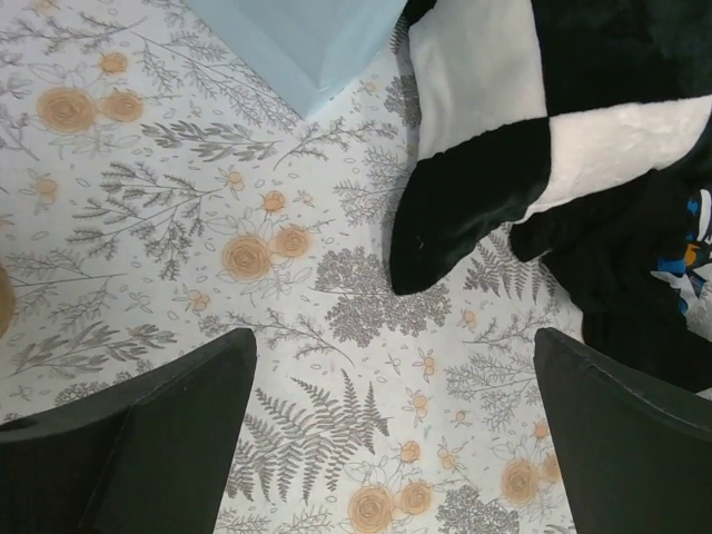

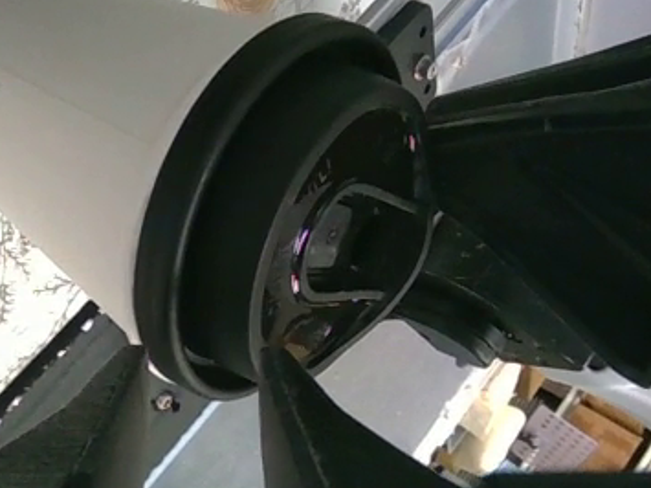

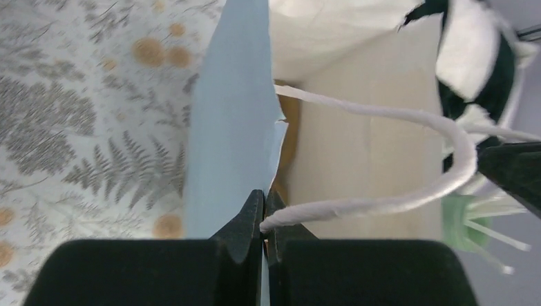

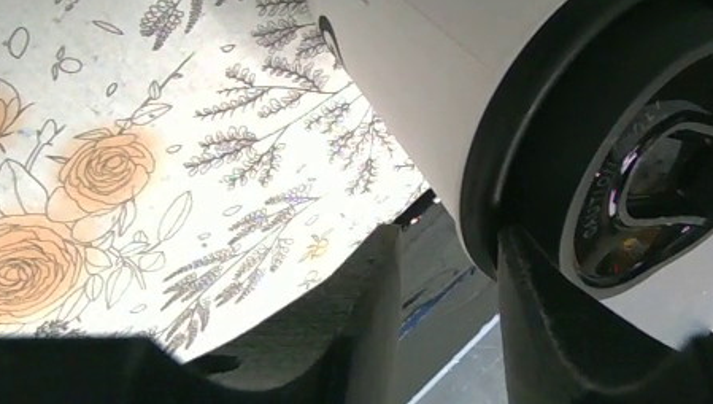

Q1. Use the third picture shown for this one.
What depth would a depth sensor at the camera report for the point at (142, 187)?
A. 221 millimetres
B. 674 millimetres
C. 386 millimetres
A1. C

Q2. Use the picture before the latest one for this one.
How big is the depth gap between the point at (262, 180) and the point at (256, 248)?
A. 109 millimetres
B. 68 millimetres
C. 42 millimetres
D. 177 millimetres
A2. B

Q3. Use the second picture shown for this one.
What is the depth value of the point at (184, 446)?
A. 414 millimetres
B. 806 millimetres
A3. A

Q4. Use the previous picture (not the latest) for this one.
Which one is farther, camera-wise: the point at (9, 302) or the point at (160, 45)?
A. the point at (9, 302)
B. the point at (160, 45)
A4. B

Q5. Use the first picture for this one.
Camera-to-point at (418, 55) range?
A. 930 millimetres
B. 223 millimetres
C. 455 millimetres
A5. C

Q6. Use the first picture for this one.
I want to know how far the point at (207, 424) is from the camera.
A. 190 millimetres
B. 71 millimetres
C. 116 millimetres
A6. C

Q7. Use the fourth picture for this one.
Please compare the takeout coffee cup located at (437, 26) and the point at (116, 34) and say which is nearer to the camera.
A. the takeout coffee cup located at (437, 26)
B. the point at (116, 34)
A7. A

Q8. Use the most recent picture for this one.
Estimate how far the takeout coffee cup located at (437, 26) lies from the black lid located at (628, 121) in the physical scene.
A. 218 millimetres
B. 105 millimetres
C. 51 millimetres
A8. C

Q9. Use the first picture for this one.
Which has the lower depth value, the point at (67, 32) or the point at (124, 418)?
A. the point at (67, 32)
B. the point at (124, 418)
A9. B

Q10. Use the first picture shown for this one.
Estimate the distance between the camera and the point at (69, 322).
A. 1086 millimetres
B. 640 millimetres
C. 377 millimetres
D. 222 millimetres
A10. C

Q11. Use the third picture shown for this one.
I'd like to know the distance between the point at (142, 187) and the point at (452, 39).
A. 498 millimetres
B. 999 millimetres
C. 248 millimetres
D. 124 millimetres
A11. A

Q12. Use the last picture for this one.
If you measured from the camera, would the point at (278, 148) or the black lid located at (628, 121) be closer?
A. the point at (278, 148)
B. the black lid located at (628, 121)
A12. B

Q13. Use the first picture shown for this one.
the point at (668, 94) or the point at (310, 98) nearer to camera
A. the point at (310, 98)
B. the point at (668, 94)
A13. B

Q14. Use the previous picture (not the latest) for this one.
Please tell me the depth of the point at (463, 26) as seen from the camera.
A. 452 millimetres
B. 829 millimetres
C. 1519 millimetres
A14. A

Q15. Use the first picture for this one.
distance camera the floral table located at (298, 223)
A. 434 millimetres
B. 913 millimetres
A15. A

